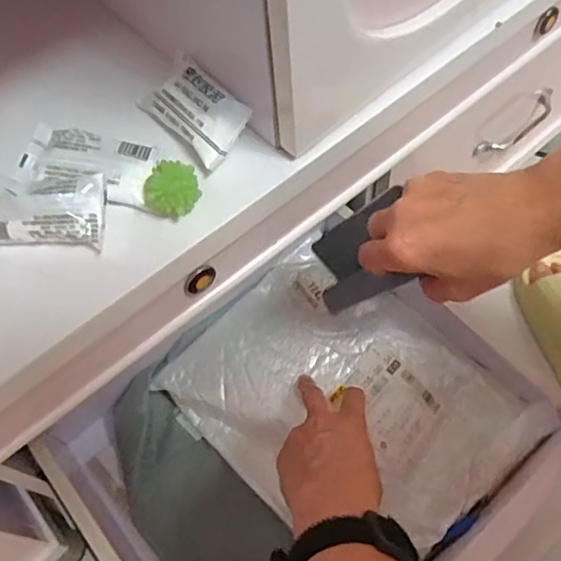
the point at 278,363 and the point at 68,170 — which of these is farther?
the point at 278,363

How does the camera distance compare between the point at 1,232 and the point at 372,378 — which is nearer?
the point at 1,232

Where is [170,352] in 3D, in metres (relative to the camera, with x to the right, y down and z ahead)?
(-0.105, 0.069, 0.547)

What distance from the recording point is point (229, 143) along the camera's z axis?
37.8cm

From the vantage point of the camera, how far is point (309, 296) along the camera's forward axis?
55.4 cm

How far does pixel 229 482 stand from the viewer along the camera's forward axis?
0.51 m

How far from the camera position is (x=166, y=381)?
0.53 meters

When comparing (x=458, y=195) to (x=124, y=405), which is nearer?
(x=458, y=195)

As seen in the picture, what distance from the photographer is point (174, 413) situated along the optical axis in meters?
0.54

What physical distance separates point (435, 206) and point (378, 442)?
23.5 centimetres

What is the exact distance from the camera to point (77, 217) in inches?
13.65

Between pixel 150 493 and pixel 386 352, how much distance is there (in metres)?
0.24

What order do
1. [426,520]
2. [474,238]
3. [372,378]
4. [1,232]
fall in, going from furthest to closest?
[372,378], [426,520], [1,232], [474,238]

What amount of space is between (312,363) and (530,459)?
0.637 feet

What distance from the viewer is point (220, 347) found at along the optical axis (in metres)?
0.53

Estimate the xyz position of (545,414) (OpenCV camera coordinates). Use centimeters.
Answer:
(21.7, 11.0, 47.1)

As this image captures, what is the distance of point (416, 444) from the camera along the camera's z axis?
489mm

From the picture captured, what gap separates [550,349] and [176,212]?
51.4 cm

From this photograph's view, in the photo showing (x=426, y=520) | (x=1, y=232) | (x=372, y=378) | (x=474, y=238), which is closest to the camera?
(x=474, y=238)

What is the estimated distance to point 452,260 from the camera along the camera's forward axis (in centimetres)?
32.6

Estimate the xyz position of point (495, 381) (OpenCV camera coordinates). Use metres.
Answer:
(0.191, 0.089, 0.507)

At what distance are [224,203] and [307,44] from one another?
13.53 inches

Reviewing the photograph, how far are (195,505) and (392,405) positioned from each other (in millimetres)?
194
